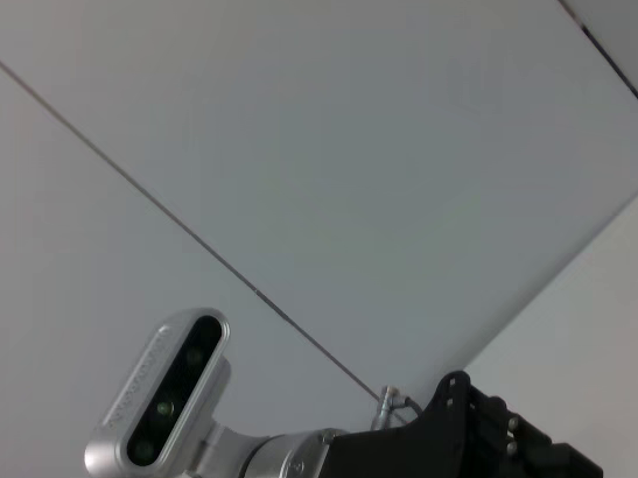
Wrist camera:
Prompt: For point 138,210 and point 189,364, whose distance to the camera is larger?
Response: Point 138,210, I'd say.

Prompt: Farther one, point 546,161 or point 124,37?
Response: The more distant is point 546,161.

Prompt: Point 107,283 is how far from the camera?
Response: It's about 648 millimeters away.

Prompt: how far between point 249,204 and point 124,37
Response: approx 178 millimeters

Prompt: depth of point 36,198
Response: I'd say 622 millimeters.

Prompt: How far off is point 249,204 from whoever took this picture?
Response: Close to 656 millimeters.

